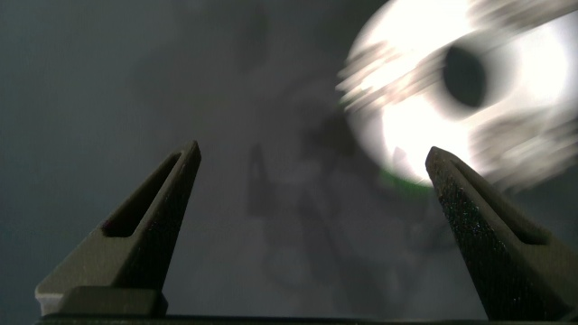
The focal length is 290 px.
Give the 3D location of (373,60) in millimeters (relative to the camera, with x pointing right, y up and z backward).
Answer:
(61, 73, -209)

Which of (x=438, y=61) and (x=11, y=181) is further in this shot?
(x=11, y=181)

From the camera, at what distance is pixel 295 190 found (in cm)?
22.9

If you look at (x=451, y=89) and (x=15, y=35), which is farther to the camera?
(x=15, y=35)

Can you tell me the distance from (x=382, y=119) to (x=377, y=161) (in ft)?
0.102

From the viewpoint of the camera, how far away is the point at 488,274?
0.280 feet

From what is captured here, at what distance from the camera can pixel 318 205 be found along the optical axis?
22.9cm

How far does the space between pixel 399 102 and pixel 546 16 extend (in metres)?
0.104

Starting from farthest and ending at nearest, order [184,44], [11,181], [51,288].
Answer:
[11,181], [184,44], [51,288]

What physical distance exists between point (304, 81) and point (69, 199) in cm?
22.4

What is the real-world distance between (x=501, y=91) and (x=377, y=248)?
142 millimetres

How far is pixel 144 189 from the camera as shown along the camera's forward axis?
93mm

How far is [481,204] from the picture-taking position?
0.091m

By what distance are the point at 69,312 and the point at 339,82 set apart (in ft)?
0.650

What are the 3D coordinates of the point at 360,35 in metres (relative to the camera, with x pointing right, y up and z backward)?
(0.052, 0.091, -0.210)

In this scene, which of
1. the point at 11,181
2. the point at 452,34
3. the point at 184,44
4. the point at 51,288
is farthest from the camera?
the point at 11,181

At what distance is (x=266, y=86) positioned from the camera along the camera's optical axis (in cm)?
22.2

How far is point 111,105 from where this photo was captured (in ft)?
0.777

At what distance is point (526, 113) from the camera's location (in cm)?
19.9

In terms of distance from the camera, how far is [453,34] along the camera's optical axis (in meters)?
0.200

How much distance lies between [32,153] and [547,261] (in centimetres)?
33.7

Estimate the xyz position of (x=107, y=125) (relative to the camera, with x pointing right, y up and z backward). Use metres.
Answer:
(-0.149, 0.030, -0.239)

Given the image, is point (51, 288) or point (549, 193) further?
point (549, 193)
